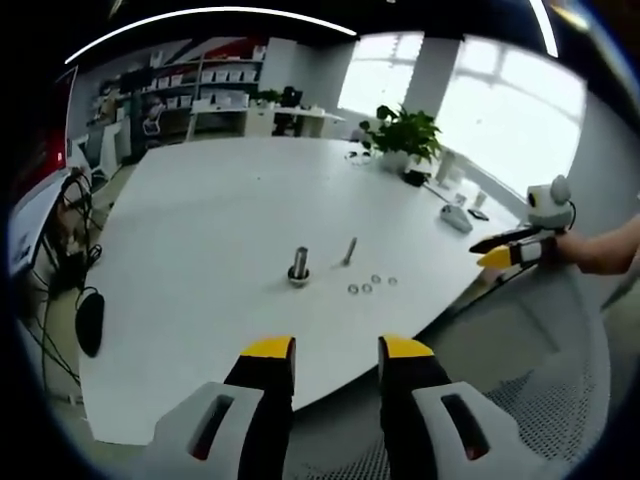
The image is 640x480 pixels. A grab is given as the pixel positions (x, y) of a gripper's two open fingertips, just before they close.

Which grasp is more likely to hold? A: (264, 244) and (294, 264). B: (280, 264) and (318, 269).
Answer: B

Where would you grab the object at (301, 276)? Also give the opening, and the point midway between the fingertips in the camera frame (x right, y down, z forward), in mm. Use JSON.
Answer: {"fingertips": [[282, 262], [316, 266]], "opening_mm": 54, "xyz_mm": [-53, 32, 327]}

